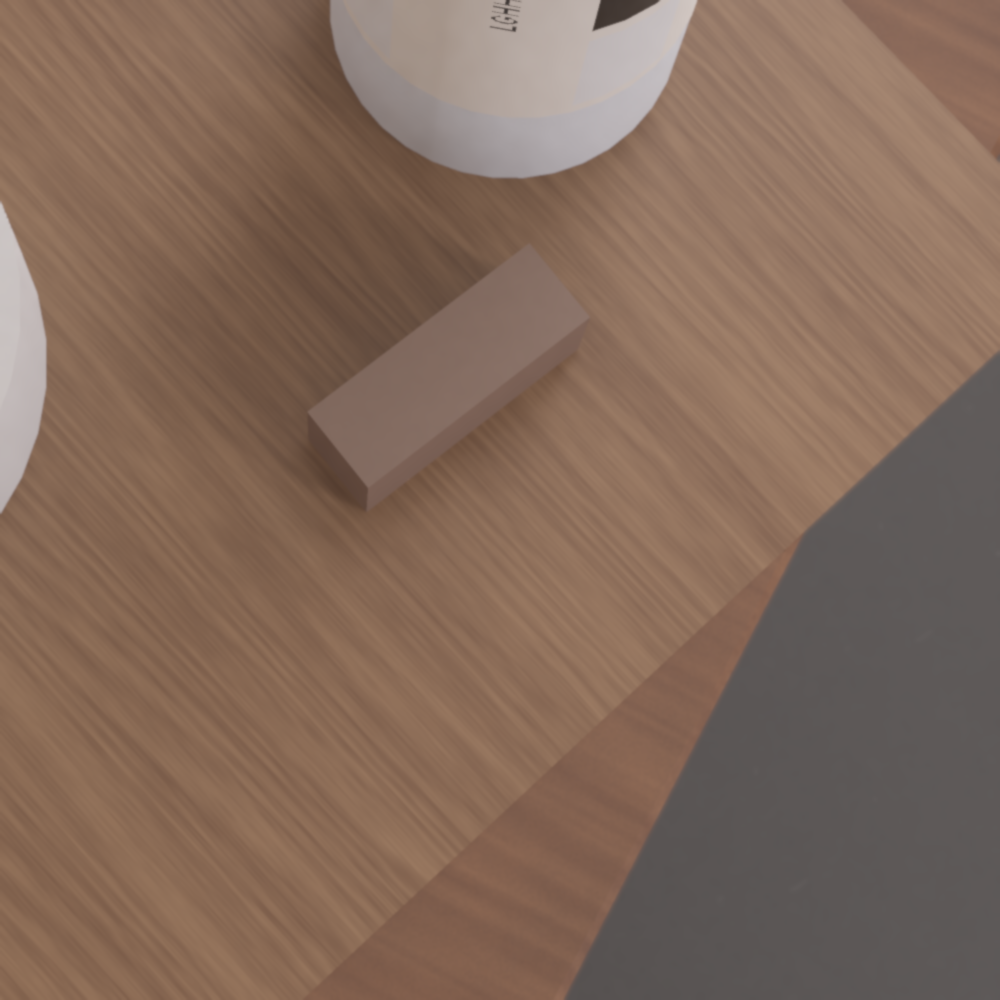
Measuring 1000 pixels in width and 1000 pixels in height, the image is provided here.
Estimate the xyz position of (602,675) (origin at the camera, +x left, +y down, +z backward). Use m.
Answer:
(-0.021, 0.036, -0.560)

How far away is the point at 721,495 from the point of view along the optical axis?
1.864ft

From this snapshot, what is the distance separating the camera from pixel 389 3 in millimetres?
507

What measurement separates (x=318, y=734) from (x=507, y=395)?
3.13 inches

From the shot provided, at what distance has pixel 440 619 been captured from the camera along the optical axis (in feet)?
1.836

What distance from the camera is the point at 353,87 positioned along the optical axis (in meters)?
0.578

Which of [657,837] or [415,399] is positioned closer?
[415,399]

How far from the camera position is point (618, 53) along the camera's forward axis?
51.4 centimetres

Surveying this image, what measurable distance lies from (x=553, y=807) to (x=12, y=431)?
5.23 inches

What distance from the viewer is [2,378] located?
1.688 feet

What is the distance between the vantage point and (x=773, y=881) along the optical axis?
58.49 inches

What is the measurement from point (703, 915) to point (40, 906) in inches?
38.13

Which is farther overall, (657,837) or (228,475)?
(657,837)

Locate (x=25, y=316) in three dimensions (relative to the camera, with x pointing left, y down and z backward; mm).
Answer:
(92, -36, -526)

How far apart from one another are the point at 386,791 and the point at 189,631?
52 mm

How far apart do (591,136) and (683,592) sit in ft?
0.316

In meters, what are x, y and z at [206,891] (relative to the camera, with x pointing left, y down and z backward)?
(0.059, 0.079, -0.547)

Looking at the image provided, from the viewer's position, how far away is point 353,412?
539mm

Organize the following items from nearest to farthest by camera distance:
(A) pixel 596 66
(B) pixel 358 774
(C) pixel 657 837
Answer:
(A) pixel 596 66, (B) pixel 358 774, (C) pixel 657 837

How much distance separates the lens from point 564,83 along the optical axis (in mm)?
521

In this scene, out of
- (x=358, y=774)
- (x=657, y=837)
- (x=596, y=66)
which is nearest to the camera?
(x=596, y=66)

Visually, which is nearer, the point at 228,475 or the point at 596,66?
the point at 596,66

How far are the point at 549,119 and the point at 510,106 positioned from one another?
0.49 inches
